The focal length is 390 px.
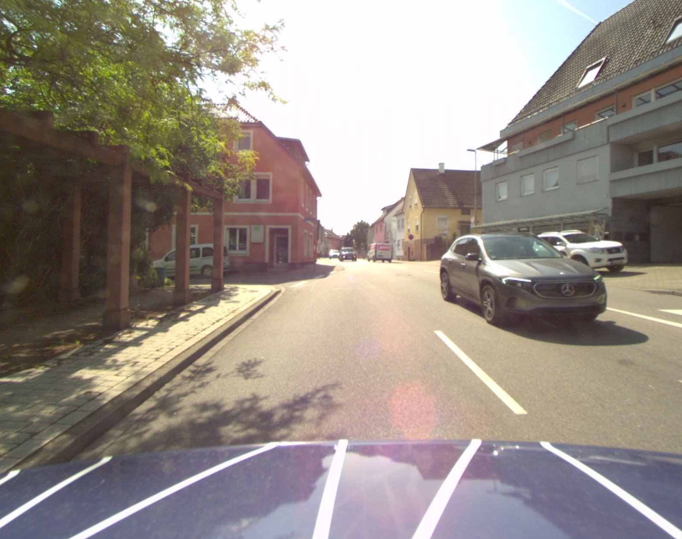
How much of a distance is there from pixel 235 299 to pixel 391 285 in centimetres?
599

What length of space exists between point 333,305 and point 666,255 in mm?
18270

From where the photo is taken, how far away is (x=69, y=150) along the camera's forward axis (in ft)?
16.7

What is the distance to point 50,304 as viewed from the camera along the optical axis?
8289mm

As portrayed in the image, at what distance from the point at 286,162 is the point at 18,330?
56.1 feet

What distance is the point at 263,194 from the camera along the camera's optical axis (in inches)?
1055

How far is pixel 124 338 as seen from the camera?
641 cm

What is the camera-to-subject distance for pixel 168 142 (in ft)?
16.1

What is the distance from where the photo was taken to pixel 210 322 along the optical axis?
7.84 metres

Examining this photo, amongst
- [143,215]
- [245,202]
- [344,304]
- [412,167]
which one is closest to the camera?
[344,304]

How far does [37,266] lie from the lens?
8.20 metres

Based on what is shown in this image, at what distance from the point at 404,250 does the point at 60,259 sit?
40770 millimetres

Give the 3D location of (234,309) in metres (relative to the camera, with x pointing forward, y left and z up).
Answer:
(9.32, 2.50, -0.92)

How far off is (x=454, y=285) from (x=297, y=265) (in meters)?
14.9

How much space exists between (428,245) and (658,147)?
21447 mm

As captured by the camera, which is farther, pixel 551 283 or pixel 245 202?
pixel 245 202

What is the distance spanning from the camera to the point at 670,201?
17704mm

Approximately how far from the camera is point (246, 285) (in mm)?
16219

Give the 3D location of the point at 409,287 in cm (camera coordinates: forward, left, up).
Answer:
(1353, -235, -59)

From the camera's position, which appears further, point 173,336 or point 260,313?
point 260,313

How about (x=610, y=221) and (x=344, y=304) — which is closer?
(x=344, y=304)

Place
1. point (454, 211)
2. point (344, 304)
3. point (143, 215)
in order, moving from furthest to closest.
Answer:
point (454, 211) > point (143, 215) > point (344, 304)

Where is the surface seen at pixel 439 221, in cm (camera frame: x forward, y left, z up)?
(3993, -1005, 495)
